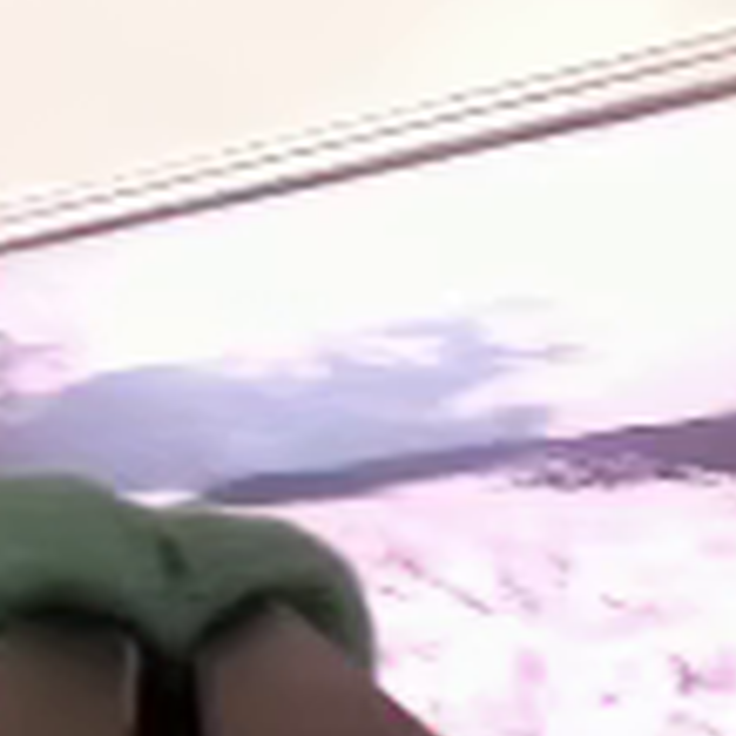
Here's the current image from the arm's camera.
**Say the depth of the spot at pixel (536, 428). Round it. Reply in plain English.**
The spot at pixel (536, 428) is at a depth of 87 cm.

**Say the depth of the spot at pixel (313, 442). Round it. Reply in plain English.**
The spot at pixel (313, 442) is at a depth of 91 cm.

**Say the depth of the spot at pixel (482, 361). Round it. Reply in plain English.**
The spot at pixel (482, 361) is at a depth of 92 cm.

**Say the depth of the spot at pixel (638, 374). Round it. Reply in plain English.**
The spot at pixel (638, 374) is at a depth of 88 cm.

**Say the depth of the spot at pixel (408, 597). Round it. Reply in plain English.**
The spot at pixel (408, 597) is at a depth of 82 cm.

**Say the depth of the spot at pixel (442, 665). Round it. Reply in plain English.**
The spot at pixel (442, 665) is at a depth of 78 cm.

